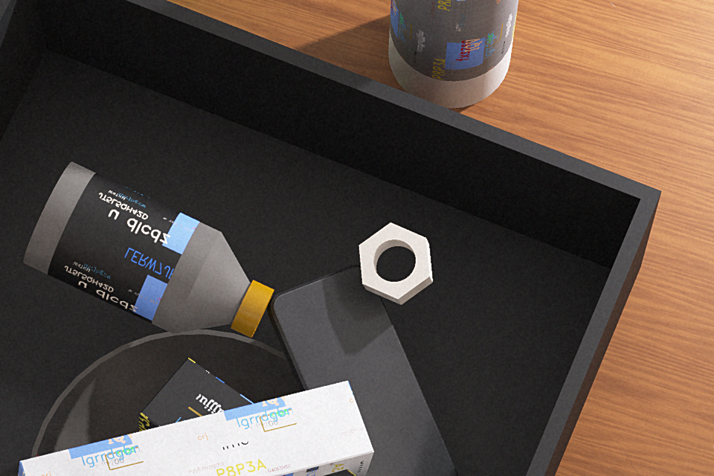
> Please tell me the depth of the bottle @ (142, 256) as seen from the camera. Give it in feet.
5.4
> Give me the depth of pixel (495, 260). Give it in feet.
5.9
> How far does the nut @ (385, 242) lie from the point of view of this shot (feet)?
5.6
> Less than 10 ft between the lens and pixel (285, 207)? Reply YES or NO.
YES
